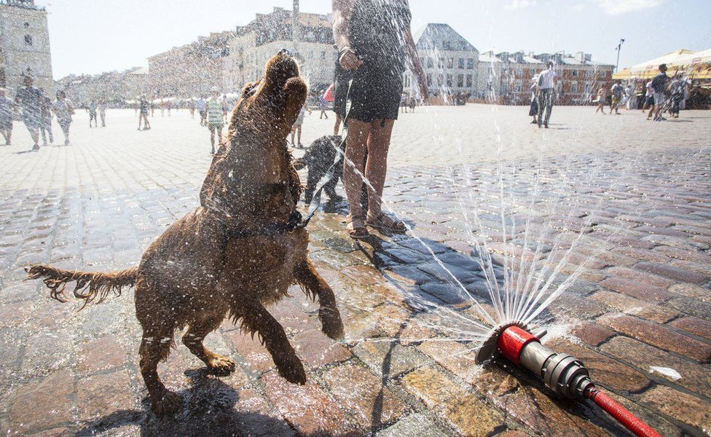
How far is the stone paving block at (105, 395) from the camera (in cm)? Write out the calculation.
Edge pixels: (76, 400), (132, 389)
Real span ≈ 25.2 cm
Apparent span = sqrt((132 - 76)^2 + (400 - 389)^2) = 57 px
Focal length ≈ 420 px
Distance from the camera = focal length * real span / apparent span = 420 * 25.2 / 57 = 185.7 cm
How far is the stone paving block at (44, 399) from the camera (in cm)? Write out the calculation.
Edge pixels: (9, 401), (73, 401)
Real span ≈ 27.6 cm
Apparent span = 73 - 9 = 64 px
Distance from the camera = focal length * real span / apparent span = 420 * 27.6 / 64 = 181.1 cm
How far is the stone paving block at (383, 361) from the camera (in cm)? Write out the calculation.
Edge pixels: (354, 346), (426, 364)
Real span ≈ 36.8 cm
Apparent span = sqrt((426 - 354)^2 + (364 - 346)^2) = 74 px
Distance from the camera = focal length * real span / apparent span = 420 * 36.8 / 74 = 208.9 cm
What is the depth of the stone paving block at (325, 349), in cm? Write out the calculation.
Edge pixels: (291, 342), (352, 356)
Real span ≈ 32.3 cm
Apparent span = sqrt((352 - 291)^2 + (356 - 342)^2) = 63 px
Distance from the camera = focal length * real span / apparent span = 420 * 32.3 / 63 = 215.3 cm
